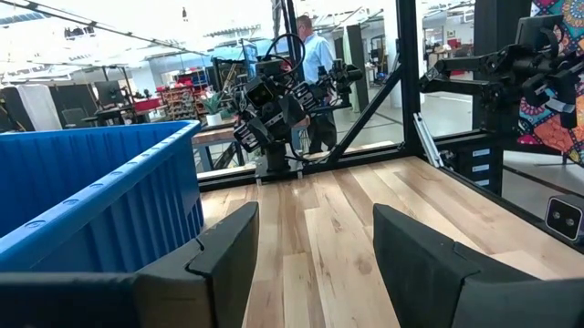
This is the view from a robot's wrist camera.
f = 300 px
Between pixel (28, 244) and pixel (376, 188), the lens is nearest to pixel (28, 244).
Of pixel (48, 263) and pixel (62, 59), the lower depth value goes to pixel (48, 263).
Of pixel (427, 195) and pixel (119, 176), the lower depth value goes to pixel (119, 176).
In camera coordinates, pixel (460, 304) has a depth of 0.058 m.
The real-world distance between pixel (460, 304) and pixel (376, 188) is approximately 0.584 m.
